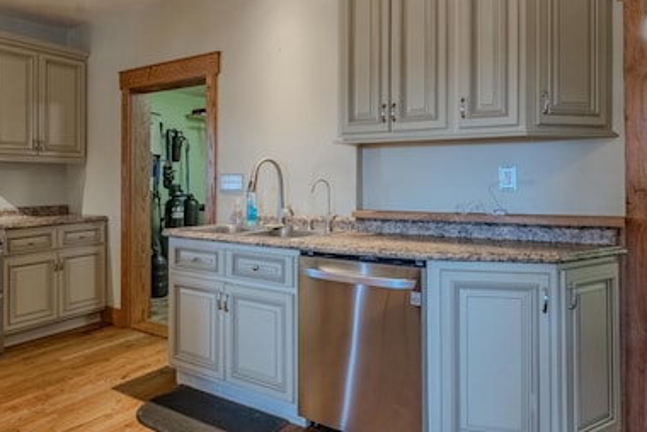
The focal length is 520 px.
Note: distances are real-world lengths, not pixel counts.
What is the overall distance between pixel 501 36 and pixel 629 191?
0.89m

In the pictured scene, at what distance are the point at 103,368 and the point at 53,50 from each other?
8.51ft

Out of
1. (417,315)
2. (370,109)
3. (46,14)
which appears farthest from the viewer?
(46,14)

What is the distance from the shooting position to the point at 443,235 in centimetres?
288

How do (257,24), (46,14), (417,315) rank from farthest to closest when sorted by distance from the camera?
(46,14) → (257,24) → (417,315)

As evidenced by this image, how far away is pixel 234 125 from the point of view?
3.58m

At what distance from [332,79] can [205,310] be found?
61.4 inches

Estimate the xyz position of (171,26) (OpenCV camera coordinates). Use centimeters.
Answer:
(-118, -147, 384)

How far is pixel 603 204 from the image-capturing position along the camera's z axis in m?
2.55

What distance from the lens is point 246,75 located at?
350 centimetres

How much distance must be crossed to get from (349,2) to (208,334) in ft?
6.55

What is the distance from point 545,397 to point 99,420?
2086 millimetres

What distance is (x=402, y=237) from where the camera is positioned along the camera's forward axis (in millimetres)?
2905

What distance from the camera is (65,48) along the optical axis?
4127 mm

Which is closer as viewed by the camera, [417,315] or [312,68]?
[417,315]

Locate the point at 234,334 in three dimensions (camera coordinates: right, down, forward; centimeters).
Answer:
(-49, 63, 286)

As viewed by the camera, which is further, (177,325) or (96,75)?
(96,75)

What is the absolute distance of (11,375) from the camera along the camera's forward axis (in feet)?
10.5

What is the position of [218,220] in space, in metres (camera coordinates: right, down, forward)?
(-0.76, 0.02, 3.72)

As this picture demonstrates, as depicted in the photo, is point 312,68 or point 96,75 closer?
point 312,68

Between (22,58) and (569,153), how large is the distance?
3883mm

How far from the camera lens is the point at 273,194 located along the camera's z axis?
3.43 m

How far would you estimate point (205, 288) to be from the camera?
2.96 metres
